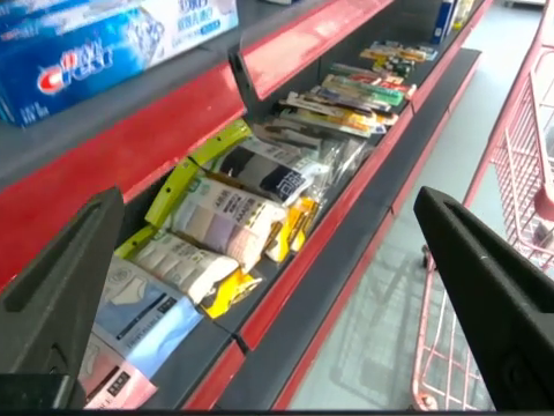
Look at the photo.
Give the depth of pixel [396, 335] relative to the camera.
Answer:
1.157 metres
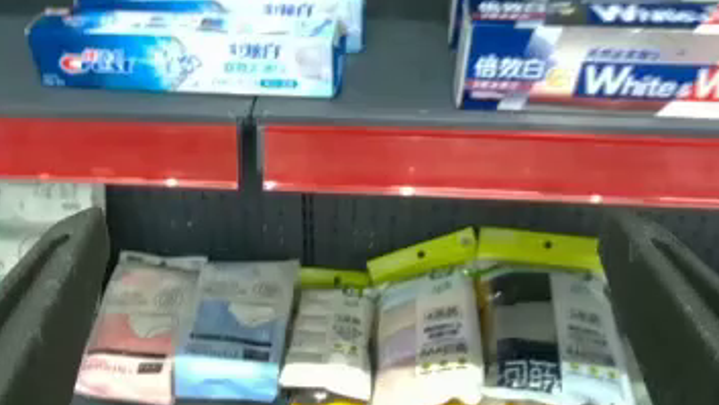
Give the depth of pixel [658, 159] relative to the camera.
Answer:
0.413 metres
